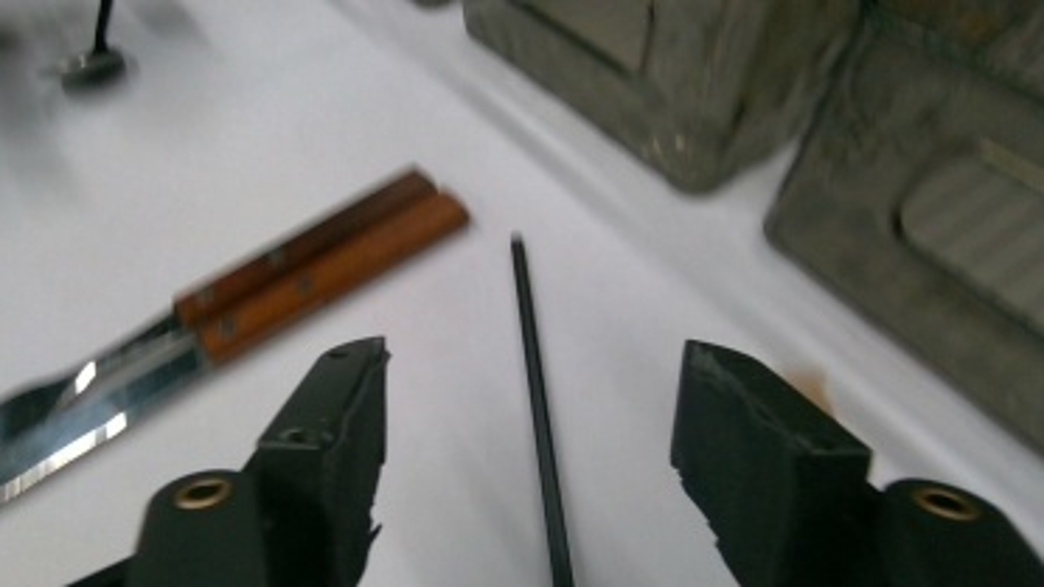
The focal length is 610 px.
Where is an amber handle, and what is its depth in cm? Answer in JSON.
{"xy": [419, 226], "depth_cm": 20.7}
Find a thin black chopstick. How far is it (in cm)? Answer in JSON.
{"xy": [548, 467], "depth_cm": 16.6}
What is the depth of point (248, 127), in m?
0.262
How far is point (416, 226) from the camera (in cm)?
20.7
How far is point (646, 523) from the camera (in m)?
0.157
